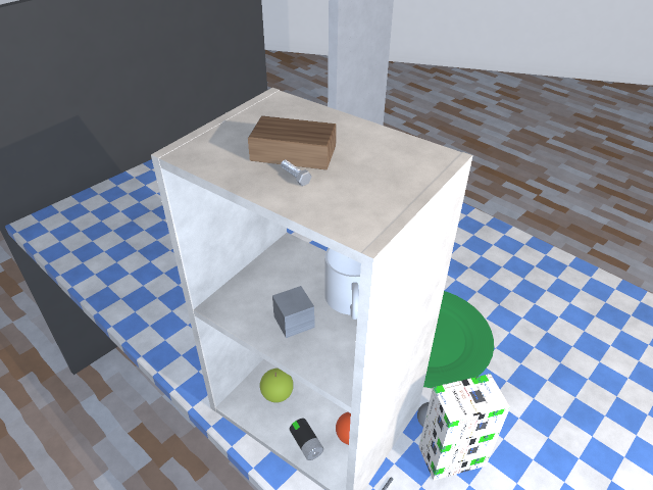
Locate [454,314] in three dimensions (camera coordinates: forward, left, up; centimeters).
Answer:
(115.6, -27.1, -14.8)

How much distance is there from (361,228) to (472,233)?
2.936 ft

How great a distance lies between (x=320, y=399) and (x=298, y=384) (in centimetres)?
5.3

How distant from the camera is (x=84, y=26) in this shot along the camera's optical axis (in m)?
1.297

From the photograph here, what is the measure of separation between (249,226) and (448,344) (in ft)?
1.650

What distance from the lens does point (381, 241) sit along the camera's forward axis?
0.525 m

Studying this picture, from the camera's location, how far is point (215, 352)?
90.4 centimetres

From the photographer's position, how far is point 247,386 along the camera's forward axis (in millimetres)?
1012

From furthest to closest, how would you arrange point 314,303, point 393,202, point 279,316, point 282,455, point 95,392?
point 95,392
point 282,455
point 314,303
point 279,316
point 393,202

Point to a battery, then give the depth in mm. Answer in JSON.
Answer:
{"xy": [306, 439], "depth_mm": 898}

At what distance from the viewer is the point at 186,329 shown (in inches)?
44.49

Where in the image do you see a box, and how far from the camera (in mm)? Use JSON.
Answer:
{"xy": [462, 426], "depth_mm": 795}

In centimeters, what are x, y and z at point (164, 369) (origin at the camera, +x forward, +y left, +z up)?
(105.5, 31.3, -24.0)

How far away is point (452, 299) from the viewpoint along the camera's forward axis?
3.876ft

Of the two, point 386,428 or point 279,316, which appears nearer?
point 279,316

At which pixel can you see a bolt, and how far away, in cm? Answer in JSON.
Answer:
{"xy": [295, 172], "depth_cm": 59.5}

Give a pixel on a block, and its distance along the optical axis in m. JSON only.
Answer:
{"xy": [293, 311], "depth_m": 0.744}

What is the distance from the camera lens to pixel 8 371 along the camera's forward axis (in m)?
1.790

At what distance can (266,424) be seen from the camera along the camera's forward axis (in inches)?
37.55

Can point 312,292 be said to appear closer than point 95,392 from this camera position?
Yes

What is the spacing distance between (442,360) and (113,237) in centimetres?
84.0
